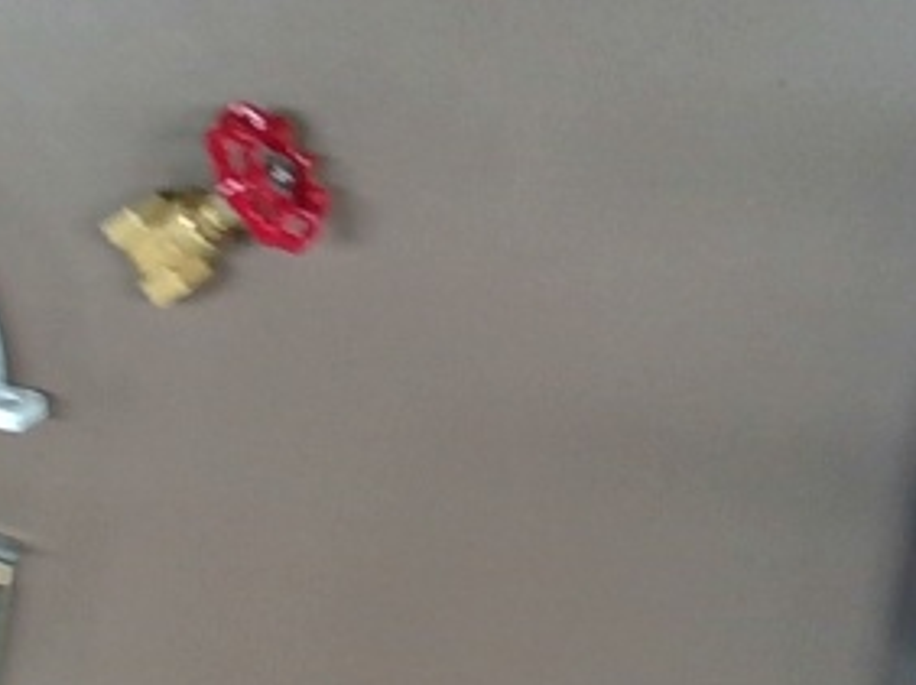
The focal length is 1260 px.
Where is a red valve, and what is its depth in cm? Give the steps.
Location: (271, 186)
Edges: (221, 115), (313, 237)
Apparent span = √((313 - 221)² + (237 - 115)²) = 153 px
Actual span ≈ 4.9 cm
Distance = focal length × actual span / apparent span = 1260 × 4.9 / 153 = 40.4 cm
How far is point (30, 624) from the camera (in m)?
0.516
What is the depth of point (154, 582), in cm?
50.4
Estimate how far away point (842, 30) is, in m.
0.408
